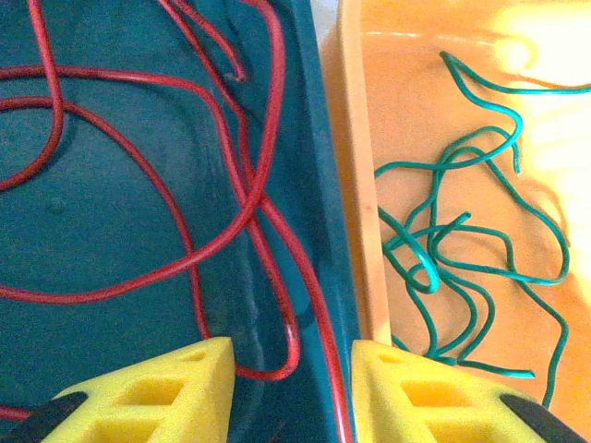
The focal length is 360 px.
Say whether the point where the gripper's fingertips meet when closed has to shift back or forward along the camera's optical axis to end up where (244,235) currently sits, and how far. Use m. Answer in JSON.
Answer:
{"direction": "forward", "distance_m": 0.052}

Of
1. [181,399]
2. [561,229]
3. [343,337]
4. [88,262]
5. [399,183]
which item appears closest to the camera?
[181,399]

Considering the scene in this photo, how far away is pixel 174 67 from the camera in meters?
0.14

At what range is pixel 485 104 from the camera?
19.3cm

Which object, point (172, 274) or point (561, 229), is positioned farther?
point (561, 229)

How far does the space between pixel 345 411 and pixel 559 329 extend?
0.571 ft

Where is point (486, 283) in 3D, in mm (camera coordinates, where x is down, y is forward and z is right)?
(32, 194, 106)

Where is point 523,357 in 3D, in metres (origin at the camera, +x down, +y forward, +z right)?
(0.074, 0.200, 0.130)

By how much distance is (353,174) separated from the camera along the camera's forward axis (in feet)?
0.33

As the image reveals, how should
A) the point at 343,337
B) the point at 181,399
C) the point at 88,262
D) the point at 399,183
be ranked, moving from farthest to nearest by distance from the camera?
the point at 399,183, the point at 88,262, the point at 343,337, the point at 181,399

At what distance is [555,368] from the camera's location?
0.646 ft

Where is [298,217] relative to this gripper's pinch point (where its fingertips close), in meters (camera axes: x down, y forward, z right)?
(-0.036, 0.015, 0.002)

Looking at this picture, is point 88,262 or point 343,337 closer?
point 343,337

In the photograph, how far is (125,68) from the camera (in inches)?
5.49

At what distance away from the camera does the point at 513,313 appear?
0.20 meters

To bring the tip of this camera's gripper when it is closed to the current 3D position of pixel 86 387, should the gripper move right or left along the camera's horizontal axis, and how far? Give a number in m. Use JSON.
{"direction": "left", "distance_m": 0.038}

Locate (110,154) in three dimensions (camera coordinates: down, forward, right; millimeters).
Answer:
(-27, 137, -68)

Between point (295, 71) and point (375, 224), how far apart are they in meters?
0.05

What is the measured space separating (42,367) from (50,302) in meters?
0.02

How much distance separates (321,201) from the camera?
0.10 metres

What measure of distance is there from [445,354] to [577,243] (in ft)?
0.31

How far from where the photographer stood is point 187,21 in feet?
0.48

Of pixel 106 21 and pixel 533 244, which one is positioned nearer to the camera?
pixel 106 21

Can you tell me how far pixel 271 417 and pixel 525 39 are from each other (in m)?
0.22

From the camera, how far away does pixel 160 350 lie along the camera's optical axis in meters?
0.14

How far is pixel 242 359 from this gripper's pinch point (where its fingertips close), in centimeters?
6.0

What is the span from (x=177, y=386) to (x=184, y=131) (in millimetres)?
104
